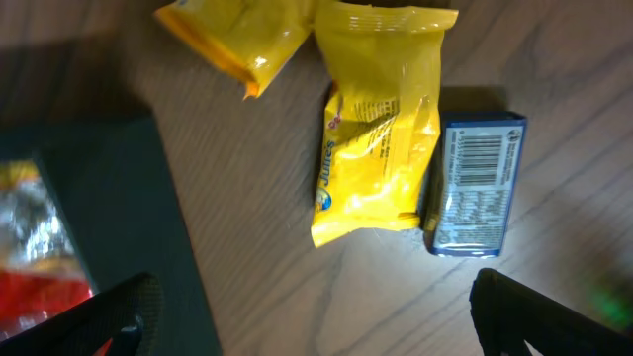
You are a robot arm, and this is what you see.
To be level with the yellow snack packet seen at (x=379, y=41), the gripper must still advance 3.3in.
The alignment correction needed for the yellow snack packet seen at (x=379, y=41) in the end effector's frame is 1.1in right and 2.6in up.
